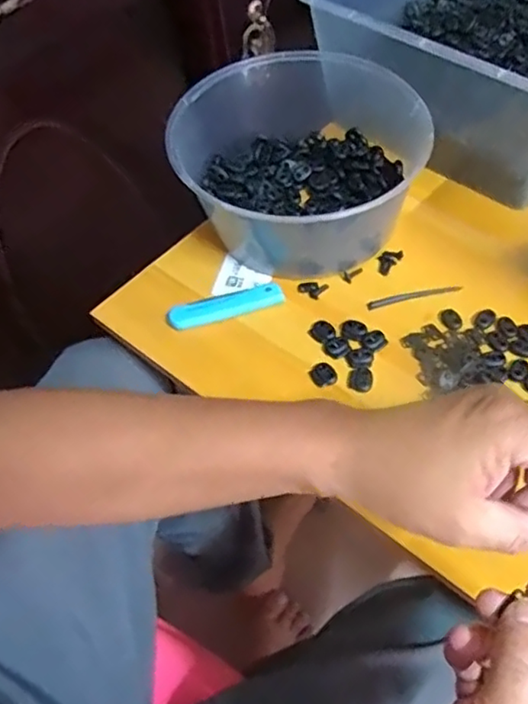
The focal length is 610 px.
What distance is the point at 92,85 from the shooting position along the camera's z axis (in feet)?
2.020

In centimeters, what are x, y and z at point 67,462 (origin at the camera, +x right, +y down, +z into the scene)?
(-10.0, 5.8, 33.8)

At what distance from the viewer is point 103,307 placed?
22.62 inches

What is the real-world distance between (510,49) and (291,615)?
74.4 cm

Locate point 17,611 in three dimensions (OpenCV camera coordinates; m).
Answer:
(-0.186, 0.200, 0.500)

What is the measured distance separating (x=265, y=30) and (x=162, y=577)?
0.704m

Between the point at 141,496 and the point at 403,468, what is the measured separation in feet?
0.491

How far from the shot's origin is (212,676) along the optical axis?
572mm

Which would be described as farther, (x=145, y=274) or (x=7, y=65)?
(x=145, y=274)

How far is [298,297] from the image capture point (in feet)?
1.829

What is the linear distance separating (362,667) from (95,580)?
226 mm

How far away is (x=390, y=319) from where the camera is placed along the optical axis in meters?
0.530

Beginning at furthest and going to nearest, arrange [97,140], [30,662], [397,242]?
[97,140]
[397,242]
[30,662]

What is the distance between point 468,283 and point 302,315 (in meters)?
0.156

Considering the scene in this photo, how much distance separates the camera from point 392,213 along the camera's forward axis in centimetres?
55.4

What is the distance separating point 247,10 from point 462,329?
394 millimetres

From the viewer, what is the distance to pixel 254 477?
32.3 centimetres

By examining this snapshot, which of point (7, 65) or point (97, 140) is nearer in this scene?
point (7, 65)

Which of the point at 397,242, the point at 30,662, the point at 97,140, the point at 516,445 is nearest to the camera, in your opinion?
the point at 516,445

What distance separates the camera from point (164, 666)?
22.68 inches

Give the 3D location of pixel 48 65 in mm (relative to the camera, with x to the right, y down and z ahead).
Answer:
(-175, -239, 544)

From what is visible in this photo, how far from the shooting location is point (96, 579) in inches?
20.41

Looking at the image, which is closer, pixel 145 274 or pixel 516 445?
pixel 516 445
